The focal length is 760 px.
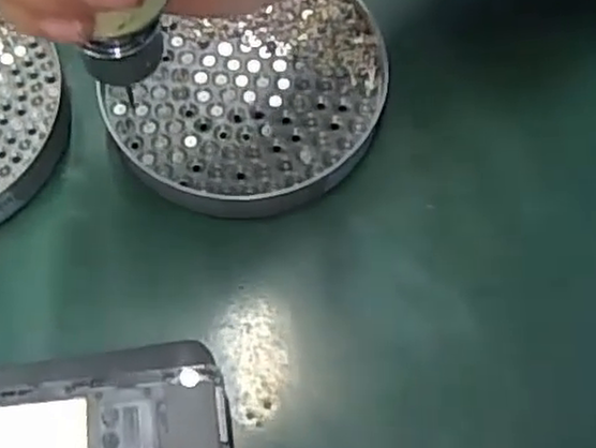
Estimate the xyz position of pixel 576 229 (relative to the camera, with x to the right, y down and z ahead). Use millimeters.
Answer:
(104, 2, 301)

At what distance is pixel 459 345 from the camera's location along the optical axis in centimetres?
28.7

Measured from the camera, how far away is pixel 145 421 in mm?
244

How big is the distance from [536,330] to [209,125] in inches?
5.67

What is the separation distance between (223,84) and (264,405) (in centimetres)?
12.8

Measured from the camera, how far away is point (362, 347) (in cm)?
28.5

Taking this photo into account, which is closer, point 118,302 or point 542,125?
point 118,302

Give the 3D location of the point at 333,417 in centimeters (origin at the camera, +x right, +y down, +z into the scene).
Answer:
(1.2, 6.7, 27.5)

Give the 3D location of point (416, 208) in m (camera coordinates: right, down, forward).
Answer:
(0.045, -0.007, 0.304)

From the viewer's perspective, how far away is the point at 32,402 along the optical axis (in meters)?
0.247

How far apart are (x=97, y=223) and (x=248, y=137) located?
0.069 m

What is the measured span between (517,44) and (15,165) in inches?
8.24

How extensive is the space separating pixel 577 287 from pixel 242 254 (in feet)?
0.402

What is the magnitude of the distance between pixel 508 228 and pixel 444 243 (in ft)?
0.083

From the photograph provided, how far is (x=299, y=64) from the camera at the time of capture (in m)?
0.312

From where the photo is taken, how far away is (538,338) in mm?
287

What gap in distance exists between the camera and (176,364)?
0.257 meters

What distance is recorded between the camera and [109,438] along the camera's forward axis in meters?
0.242

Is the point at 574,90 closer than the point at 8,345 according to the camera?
No

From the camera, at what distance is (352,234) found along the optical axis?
299mm
